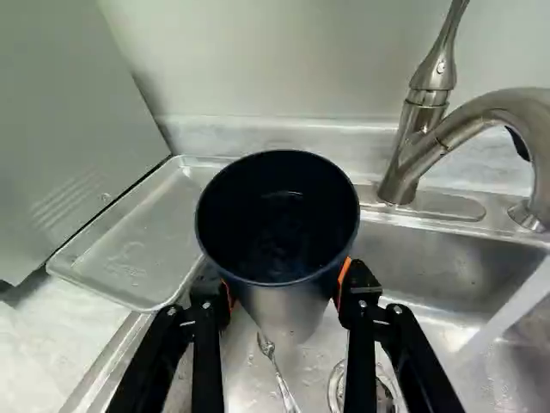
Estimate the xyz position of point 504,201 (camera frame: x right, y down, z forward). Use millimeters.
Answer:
(364, -22, 329)

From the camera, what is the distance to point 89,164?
1.089ft

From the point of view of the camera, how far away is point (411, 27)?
27.5 centimetres

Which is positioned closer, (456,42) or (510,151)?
(456,42)

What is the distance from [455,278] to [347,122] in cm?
33.3

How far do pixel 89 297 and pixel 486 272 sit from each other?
1.949 feet

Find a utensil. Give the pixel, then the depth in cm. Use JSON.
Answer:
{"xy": [279, 379], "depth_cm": 36.4}

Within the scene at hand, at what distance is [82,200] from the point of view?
0.330 m

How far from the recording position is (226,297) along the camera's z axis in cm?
13.5

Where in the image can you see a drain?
[378,388]

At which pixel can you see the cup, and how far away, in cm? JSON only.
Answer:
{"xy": [279, 219], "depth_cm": 15.4}

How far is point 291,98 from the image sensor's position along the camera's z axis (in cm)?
38.4

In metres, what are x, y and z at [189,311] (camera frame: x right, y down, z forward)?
(-0.056, 0.058, 0.123)

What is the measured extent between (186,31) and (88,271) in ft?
1.402

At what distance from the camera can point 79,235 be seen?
327 millimetres

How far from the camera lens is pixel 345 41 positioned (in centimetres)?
30.6

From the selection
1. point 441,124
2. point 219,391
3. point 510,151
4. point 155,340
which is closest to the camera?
point 219,391

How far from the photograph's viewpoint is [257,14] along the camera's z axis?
31.1cm

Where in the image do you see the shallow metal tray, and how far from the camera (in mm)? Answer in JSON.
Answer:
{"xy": [142, 245], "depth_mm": 332}

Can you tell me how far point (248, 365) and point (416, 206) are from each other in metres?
0.401

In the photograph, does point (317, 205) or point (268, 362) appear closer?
point (317, 205)
